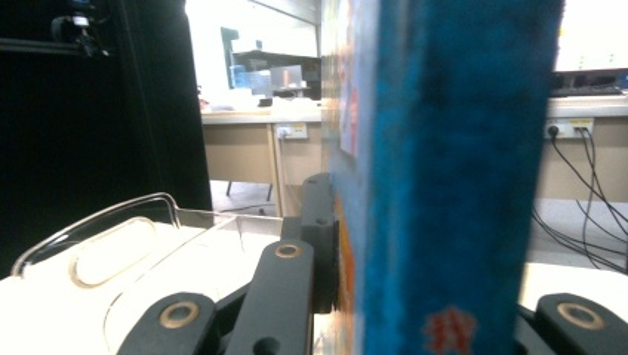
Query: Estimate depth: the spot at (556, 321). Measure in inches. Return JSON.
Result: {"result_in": 2.4}
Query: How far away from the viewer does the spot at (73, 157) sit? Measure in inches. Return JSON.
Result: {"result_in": 44.5}
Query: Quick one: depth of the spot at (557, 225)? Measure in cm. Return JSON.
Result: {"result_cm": 148.3}
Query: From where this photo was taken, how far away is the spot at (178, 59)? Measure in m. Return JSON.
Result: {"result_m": 1.385}
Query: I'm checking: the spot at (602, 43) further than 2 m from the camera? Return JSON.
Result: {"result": false}
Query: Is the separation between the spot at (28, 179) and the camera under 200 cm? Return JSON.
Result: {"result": true}
